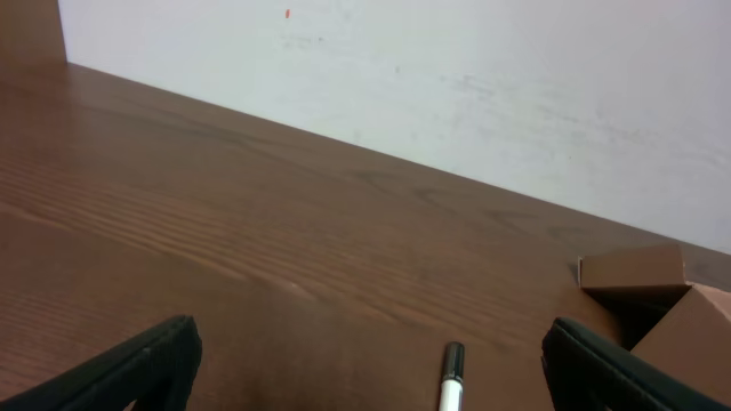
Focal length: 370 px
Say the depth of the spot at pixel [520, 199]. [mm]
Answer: Depth: 613 millimetres.
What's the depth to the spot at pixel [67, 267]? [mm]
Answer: About 291 millimetres.
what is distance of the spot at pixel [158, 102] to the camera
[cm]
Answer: Somewhere near 58.3 centimetres.
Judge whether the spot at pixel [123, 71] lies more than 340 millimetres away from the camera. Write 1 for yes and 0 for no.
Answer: 1
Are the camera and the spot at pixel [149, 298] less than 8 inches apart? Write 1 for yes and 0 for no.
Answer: 0
